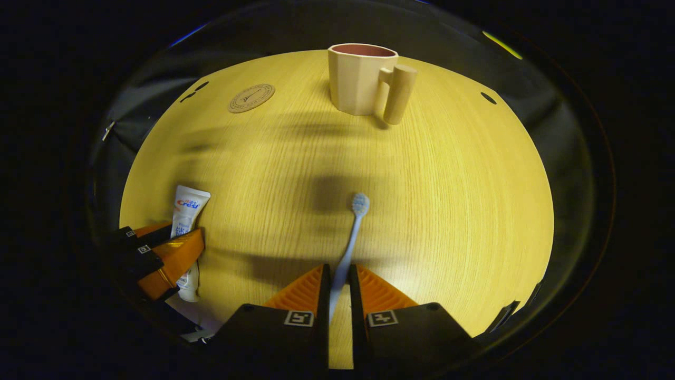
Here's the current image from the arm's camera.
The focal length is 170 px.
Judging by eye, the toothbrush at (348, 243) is 14.7cm from the camera.
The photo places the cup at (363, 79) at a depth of 13.6cm.
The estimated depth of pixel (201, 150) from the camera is 19.3cm.
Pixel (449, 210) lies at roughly 15.3cm from the camera.
